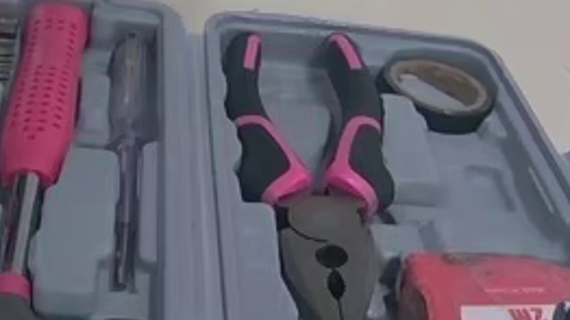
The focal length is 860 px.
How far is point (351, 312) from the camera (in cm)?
22.9
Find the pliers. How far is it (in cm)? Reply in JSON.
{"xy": [331, 266], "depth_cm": 24.8}
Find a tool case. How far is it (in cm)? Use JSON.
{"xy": [492, 190], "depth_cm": 29.0}
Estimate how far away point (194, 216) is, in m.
0.248
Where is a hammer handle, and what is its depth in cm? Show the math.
Position in the image: (42, 114)
Edge pixels: (12, 91), (76, 102)
Apparent size = √((76 - 12)² + (102 - 91)²) = 65 px
Physical size ≈ 2.1 cm
Distance = focal length × physical size / apparent size = 860 × 2.1 / 65 = 27.8 cm
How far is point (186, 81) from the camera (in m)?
0.299
